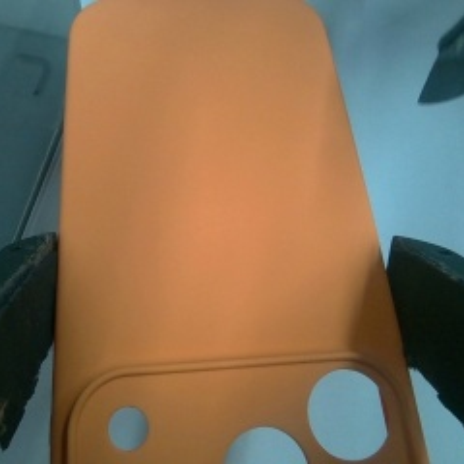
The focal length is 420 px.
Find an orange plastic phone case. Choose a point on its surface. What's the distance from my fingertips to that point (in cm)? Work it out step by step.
Where the fingertips would meet: at (221, 260), depth: about 11.4 cm
Orange plastic phone case: at (223, 296), depth: about 8.3 cm
Ahead = object depth - fingertip depth = 8.3 - 11.4 = -3.1 cm
Right of the fingertips: about -0.2 cm
Down from the fingertips: about 0.5 cm
Distance = sqrt(ahead^2 + right^2 + down^2) = sqrt((-3.1)^2 + (-0.2)^2 + 0.5^2) = 3.1 cm
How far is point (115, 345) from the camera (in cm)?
7.9
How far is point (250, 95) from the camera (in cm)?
10.0
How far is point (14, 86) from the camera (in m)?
0.204
